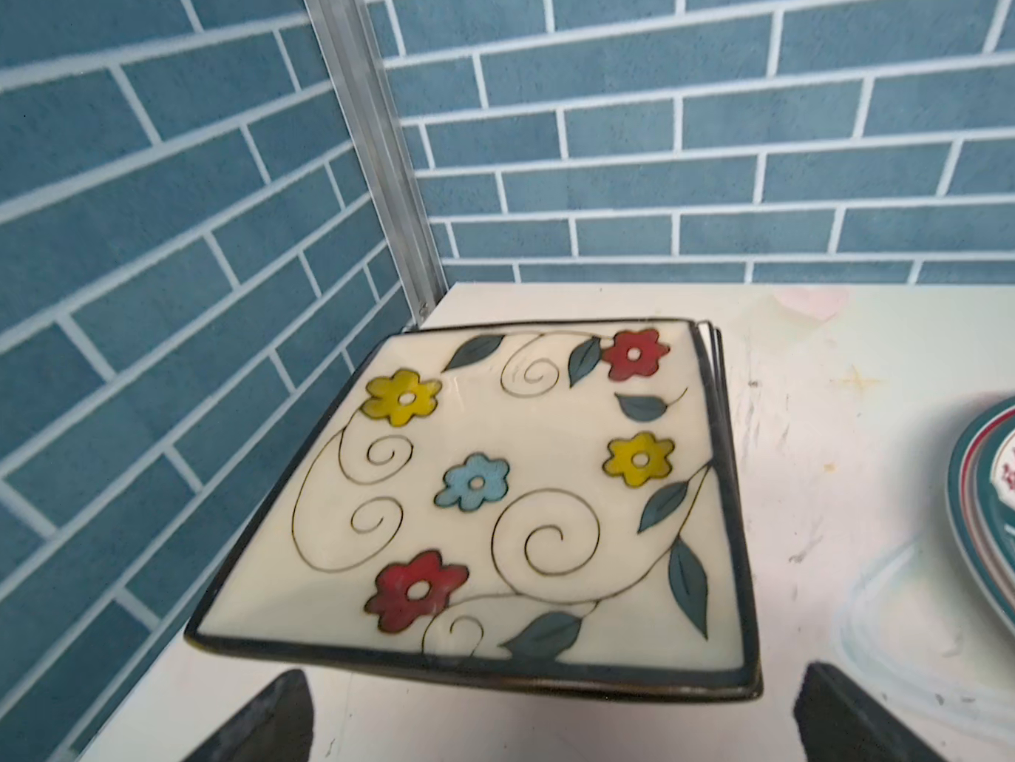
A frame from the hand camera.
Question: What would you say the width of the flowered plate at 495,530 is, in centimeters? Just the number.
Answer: 22.5

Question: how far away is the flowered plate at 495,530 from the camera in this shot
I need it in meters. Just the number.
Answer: 0.224

